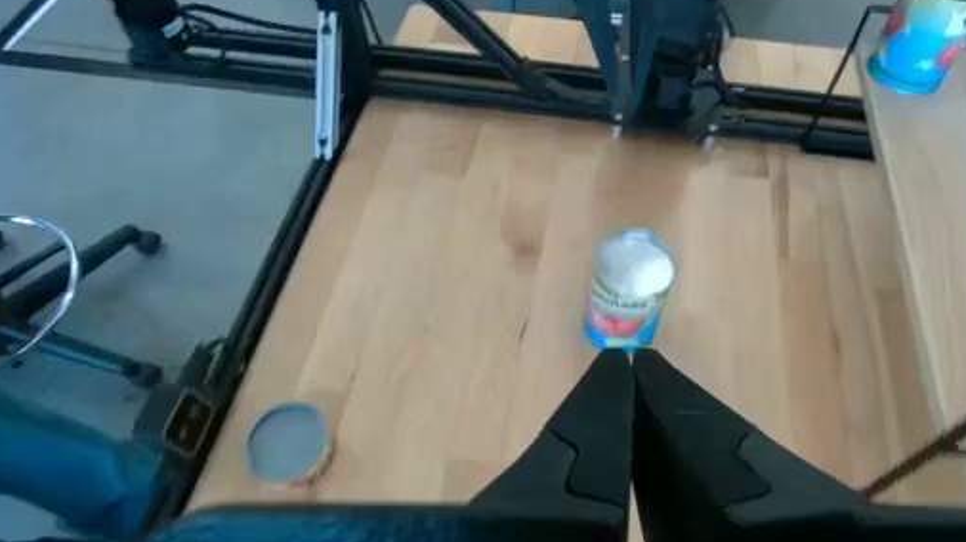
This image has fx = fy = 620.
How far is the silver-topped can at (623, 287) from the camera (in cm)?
47.9
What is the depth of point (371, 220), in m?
0.635
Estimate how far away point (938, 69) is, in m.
0.528
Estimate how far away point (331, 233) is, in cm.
62.4
